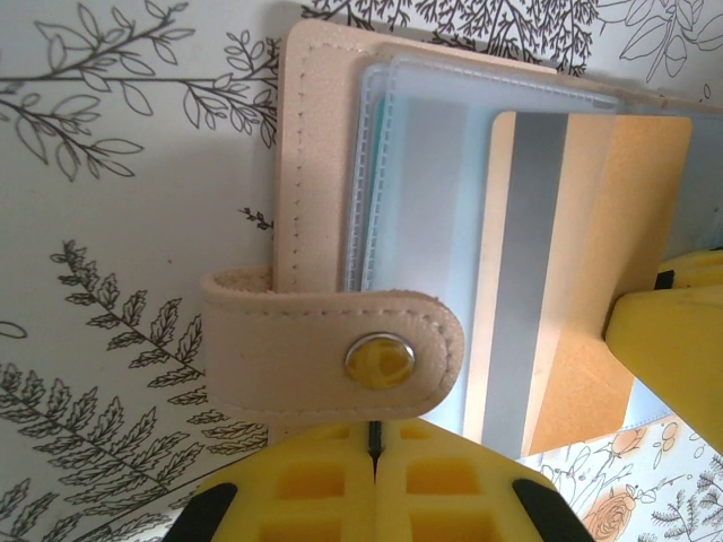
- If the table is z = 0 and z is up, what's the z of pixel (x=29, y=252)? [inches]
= 0.0
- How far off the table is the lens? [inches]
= 3.1
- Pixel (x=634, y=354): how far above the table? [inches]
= 0.8
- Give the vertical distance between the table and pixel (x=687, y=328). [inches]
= 1.3
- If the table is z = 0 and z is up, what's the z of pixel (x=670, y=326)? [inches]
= 1.1
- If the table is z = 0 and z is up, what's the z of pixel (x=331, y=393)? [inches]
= 1.1
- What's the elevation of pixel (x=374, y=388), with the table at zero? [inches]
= 1.2
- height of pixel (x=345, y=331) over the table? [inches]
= 1.1
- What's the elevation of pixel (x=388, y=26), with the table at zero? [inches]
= 0.0
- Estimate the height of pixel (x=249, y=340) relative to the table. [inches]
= 0.9
